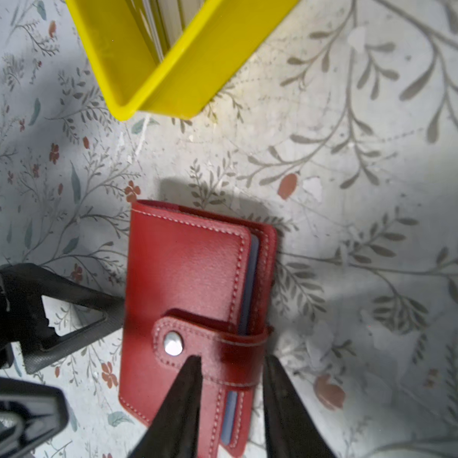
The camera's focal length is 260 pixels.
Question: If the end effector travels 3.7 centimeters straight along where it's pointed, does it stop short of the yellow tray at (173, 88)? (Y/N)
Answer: Y.

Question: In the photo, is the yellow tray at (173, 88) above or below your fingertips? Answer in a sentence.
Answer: The yellow tray at (173, 88) appears above the fingertips in the photo.

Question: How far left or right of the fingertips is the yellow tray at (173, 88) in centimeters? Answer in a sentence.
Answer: It's 2.5 centimeters left.

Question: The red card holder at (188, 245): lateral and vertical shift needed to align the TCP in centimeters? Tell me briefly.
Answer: 2.0 centimeters left and 3.2 centimeters up.

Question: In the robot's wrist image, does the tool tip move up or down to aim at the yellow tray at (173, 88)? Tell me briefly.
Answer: Up in the wrist-cam view.

